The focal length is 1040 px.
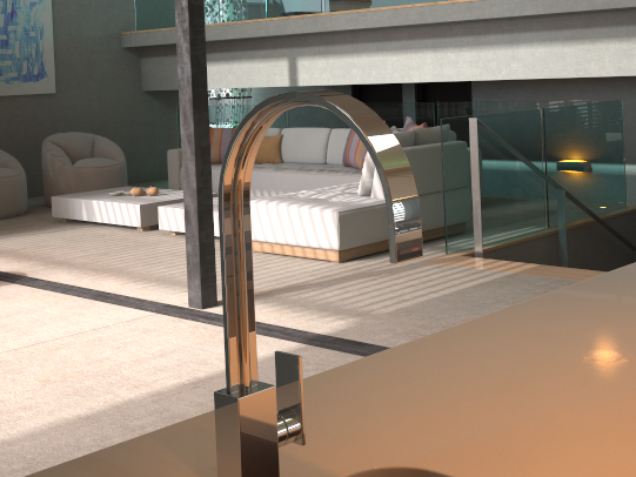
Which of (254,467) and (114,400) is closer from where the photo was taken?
(254,467)

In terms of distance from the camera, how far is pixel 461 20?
9.50 meters

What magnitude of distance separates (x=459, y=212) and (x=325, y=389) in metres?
6.19

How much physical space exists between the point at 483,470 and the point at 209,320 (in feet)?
15.6

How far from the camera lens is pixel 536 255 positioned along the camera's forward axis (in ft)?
27.0

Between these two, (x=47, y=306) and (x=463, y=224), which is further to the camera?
(x=463, y=224)

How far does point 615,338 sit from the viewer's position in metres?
1.74

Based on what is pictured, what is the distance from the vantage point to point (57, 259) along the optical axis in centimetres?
815

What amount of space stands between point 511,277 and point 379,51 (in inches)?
180

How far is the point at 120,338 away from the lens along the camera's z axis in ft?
18.7

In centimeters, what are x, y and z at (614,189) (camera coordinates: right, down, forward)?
(265, -44, 930)

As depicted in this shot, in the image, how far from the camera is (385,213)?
7650 millimetres

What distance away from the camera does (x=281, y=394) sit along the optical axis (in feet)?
4.01

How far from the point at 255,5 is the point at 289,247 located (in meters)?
4.82

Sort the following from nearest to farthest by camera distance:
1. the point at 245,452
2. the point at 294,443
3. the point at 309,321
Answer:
the point at 245,452 < the point at 294,443 < the point at 309,321

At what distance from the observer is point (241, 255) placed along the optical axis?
1.14 meters

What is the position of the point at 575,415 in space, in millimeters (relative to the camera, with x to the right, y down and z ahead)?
(334, 226, 1390)

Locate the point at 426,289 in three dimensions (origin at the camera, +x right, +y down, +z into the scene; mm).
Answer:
(660, 305, 6443)

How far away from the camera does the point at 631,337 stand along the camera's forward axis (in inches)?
68.6

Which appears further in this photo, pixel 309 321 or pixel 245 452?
pixel 309 321

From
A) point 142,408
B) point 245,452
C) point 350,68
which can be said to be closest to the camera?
point 245,452

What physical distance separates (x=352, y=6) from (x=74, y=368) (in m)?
6.47

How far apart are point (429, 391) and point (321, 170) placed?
332 inches
